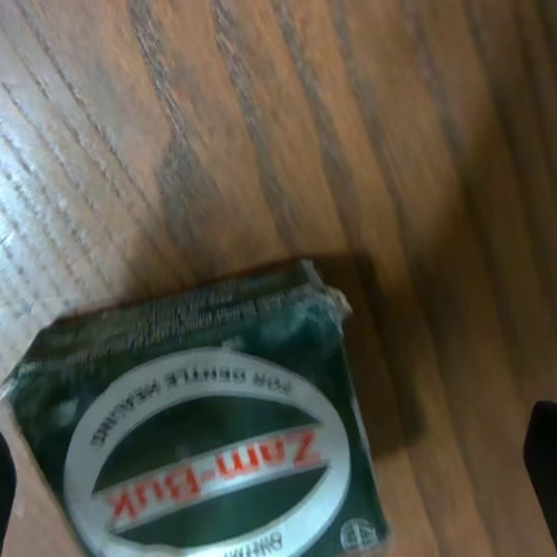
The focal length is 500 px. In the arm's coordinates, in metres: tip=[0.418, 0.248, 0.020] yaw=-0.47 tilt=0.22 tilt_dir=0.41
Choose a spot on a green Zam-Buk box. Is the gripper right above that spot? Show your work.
Green Zam-Buk box: pixel (181, 395)
Going straight down, the gripper lands at: (252, 460)
Gap right in the picture ~ -0.013 m
Gap up in the picture ~ 0.015 m
Picture right, in the arm's axes = (cos(yaw), sin(yaw)) = (cos(-0.47), sin(-0.47)) = (0.892, -0.453)
Picture up, in the arm's axes = (-sin(yaw), cos(yaw)) = (0.453, 0.892)
Move = gap right * picture right + gap up * picture up = -0.013 * (0.892, -0.453) + 0.015 * (0.453, 0.892) = (-0.005, 0.019) m
Goal = tip + move = (0.418, 0.248) + (-0.005, 0.019) = (0.413, 0.267) m
Distance to move = sqrt((-0.005)**2 + 0.019**2) = 0.01965 m
Lined up (within 0.02 m)? 0.01965 < 0.02, so yes
